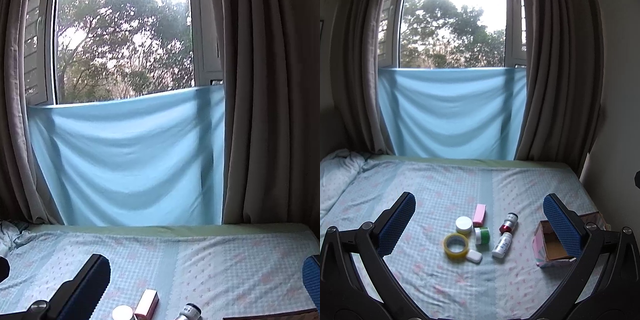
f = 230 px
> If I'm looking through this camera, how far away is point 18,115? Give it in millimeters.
1053
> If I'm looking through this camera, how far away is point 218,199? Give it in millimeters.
1193
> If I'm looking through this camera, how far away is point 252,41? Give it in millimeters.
761
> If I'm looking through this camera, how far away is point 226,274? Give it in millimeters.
688
